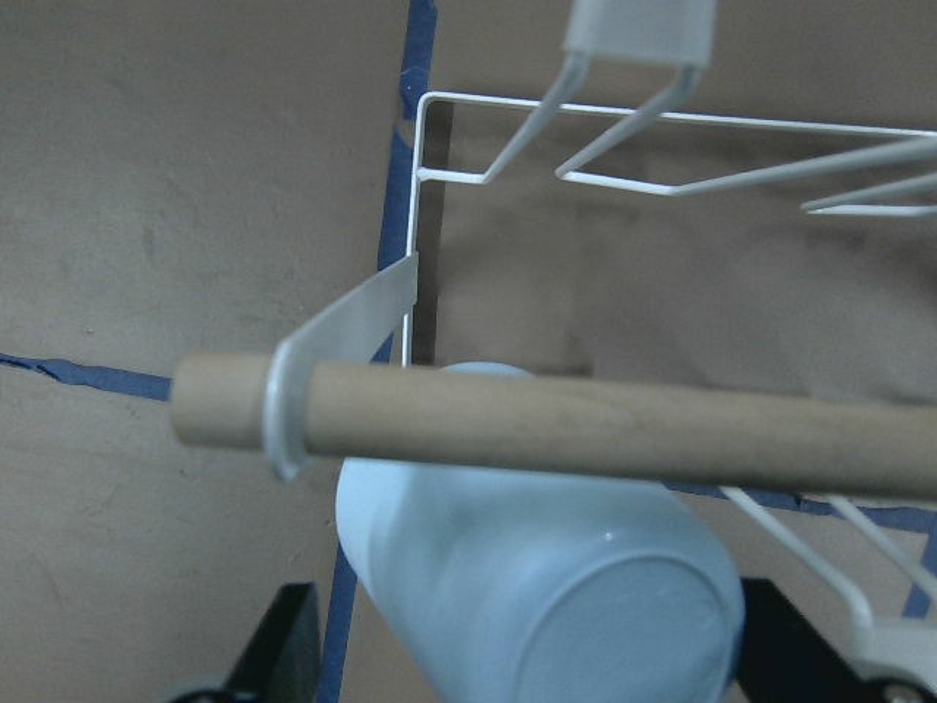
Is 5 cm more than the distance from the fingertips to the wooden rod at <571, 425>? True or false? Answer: false
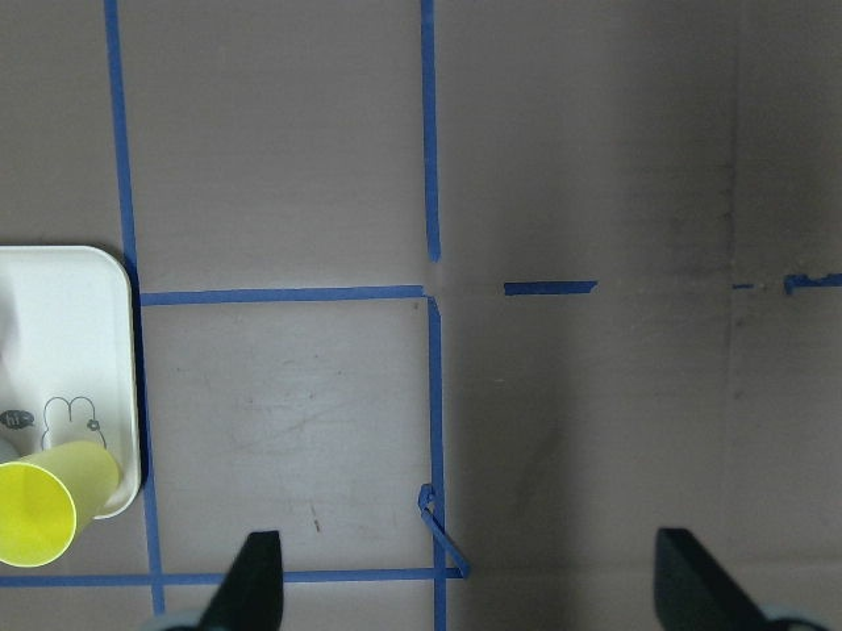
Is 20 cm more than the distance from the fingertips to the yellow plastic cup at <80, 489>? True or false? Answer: false
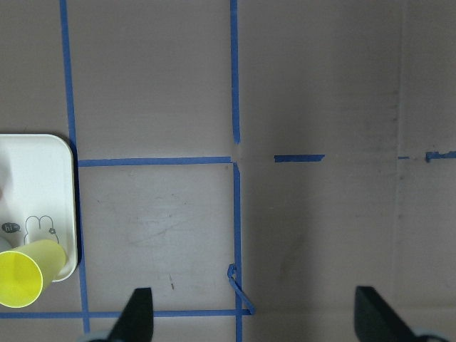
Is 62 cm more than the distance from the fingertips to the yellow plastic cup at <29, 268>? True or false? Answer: true
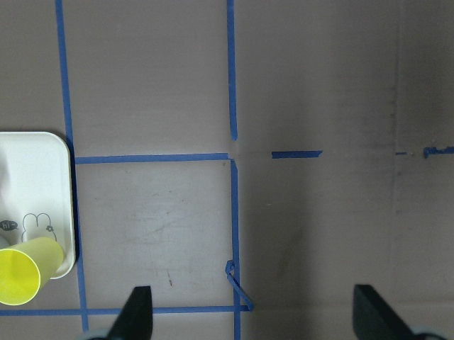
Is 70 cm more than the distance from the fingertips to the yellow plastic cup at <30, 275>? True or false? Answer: true
